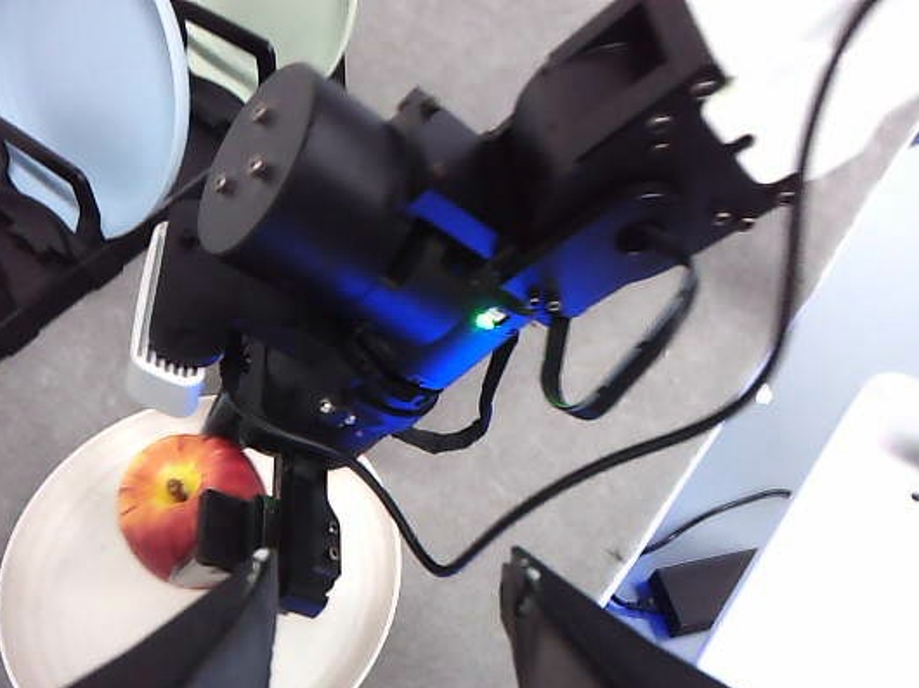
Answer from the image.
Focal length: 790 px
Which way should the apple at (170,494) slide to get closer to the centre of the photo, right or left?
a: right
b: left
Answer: a
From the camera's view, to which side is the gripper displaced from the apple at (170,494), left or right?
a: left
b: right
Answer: b
